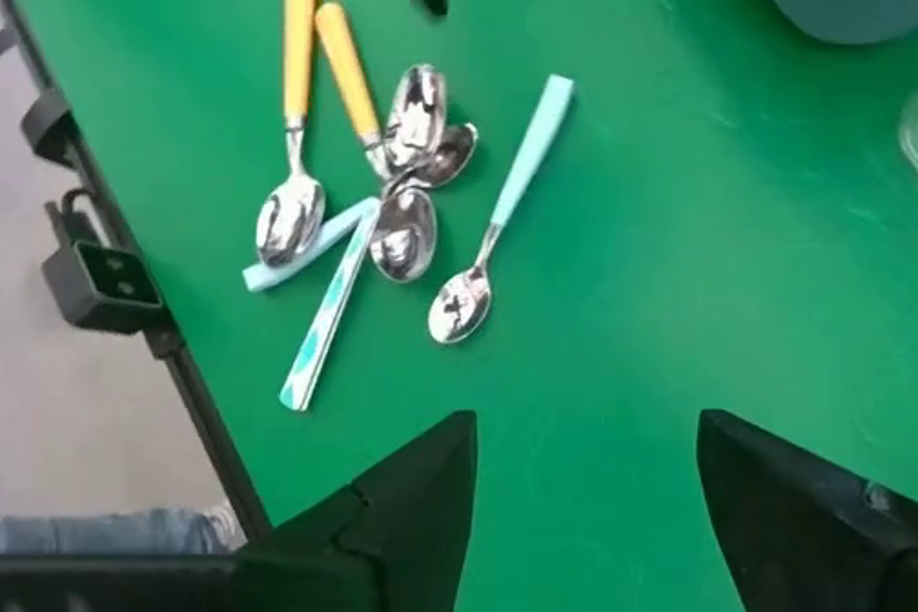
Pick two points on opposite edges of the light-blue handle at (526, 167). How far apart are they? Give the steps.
True span ≈ 8.5 cm
Edge pixels: (501, 225), (564, 79)
Span in pixels = √((564 − 501)² + (225 − 79)²) = 159 px
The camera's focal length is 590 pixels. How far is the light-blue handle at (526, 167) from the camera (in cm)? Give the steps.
Distance = focal length × true span ÷ span in pixels = 590 × 8.5 ÷ 159 = 31.5 cm
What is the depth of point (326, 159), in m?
0.350
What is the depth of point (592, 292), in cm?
30.8
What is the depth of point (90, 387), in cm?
133.6
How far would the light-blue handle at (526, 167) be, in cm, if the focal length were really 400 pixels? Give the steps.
Distance = focal length × true span ÷ span in pixels = 400 × 8.5 ÷ 159 = 21.4 cm
